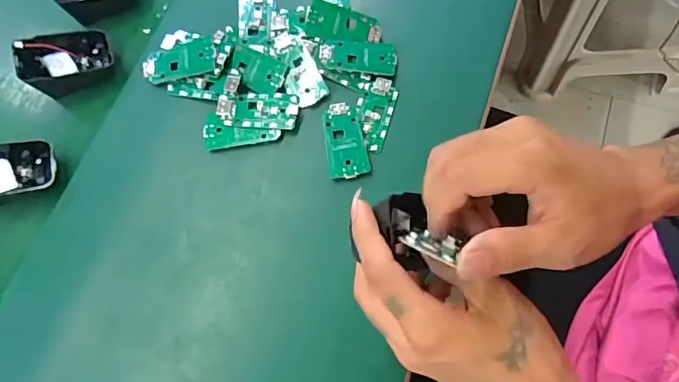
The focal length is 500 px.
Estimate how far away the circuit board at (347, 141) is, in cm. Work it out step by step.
Edge pixels: (335, 103), (352, 179)
Real span ≈ 6.3 cm
Span in pixels = √((352 − 335)² + (179 − 103)²) = 78 px
Distance = focal length × real span / span in pixels = 500 × 6.3 / 78 = 40.4 cm
